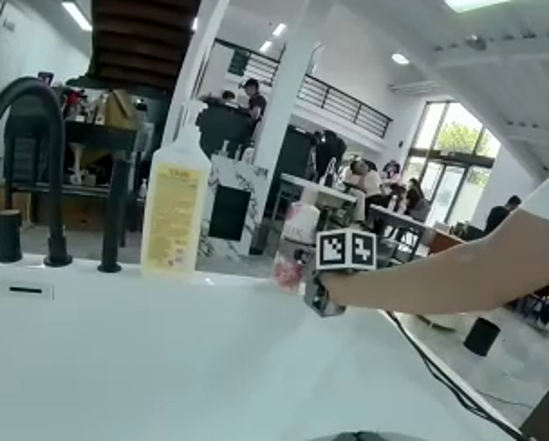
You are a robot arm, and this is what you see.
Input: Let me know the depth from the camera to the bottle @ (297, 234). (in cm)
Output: 55.1cm.
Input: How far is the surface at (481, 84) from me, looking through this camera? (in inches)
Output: 117.9in.
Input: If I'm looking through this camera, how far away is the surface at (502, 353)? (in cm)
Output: 167.0cm.
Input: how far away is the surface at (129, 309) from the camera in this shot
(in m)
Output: 0.401m.
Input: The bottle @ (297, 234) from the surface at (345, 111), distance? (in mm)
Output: 6606mm.
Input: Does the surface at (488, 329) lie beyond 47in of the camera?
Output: Yep.
